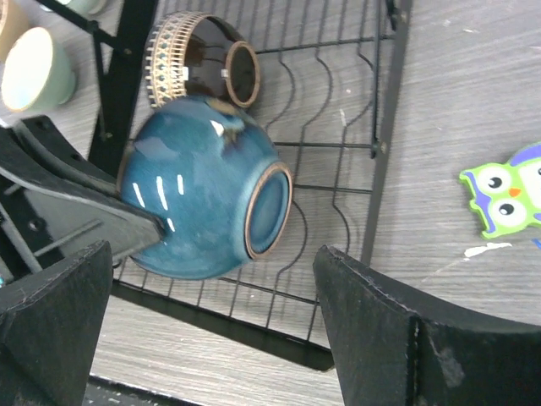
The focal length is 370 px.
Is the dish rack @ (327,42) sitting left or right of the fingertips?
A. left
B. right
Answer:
B
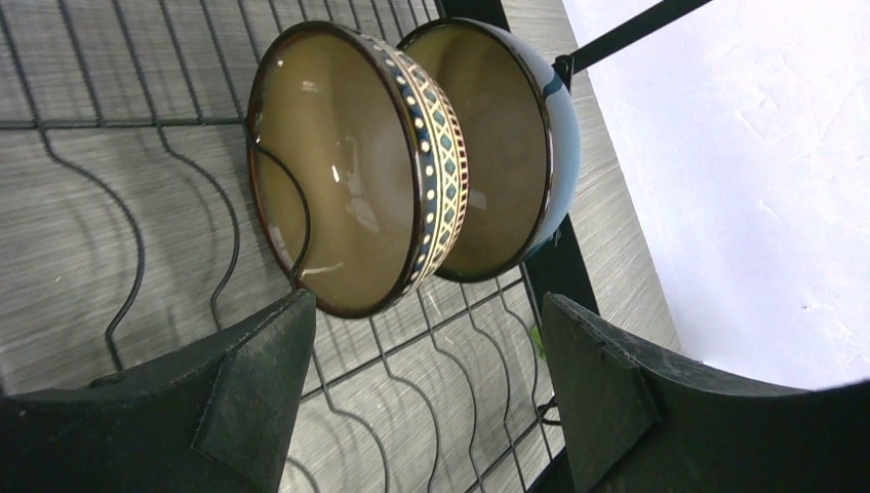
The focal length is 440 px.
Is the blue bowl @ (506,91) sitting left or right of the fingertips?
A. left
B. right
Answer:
B
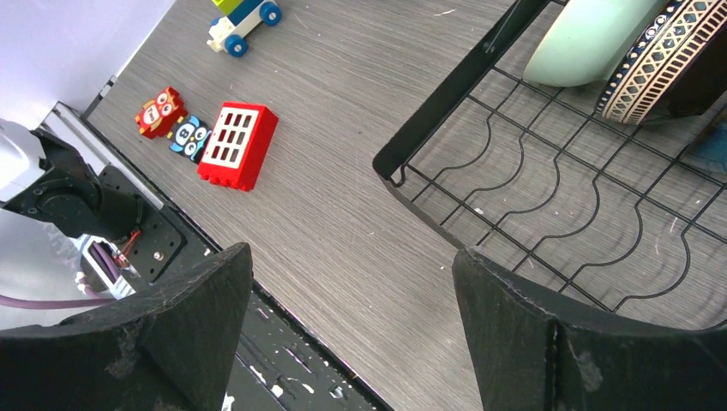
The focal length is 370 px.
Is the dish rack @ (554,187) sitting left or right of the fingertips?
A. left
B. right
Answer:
B
